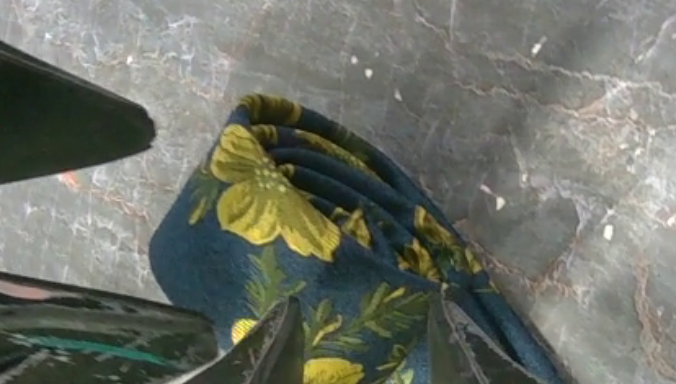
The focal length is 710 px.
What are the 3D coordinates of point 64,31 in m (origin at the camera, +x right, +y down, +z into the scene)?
(-0.123, -0.072, 0.328)

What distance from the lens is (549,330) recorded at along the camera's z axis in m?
0.188

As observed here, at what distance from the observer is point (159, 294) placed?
0.287m

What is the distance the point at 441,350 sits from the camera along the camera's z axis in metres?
0.123

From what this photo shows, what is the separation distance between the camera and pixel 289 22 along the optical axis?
0.246m

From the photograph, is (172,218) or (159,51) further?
(159,51)

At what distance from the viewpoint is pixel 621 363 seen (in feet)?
0.579

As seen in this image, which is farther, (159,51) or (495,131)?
(159,51)

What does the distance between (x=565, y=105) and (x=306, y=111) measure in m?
0.069

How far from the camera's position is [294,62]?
24.5cm

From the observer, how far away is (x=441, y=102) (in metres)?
0.210

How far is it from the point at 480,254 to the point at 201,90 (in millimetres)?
130

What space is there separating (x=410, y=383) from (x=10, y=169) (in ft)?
0.424

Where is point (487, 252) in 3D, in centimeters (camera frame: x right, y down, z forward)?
(4.3, 1.7, 20.0)

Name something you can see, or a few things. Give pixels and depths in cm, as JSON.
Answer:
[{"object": "roll", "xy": [312, 250], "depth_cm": 15.6}]

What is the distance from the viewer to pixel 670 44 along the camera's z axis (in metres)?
0.172

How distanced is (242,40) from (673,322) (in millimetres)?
172

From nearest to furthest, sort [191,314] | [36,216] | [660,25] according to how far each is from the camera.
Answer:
[191,314] → [660,25] → [36,216]
